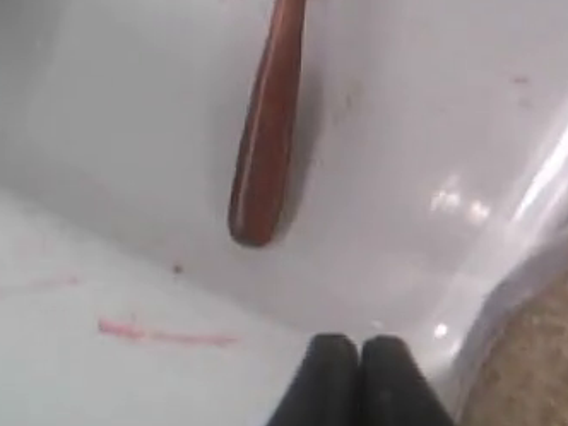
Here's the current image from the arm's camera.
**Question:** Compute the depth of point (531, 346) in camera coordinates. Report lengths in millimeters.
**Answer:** 224 mm

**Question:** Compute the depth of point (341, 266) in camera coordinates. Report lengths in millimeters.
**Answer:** 272 mm

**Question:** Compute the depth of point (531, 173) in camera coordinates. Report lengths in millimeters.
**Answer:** 262 mm

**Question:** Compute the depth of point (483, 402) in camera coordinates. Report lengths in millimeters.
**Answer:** 228 mm

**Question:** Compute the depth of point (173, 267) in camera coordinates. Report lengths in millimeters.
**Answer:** 274 mm

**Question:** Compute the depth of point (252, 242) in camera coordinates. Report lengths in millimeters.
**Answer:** 266 mm

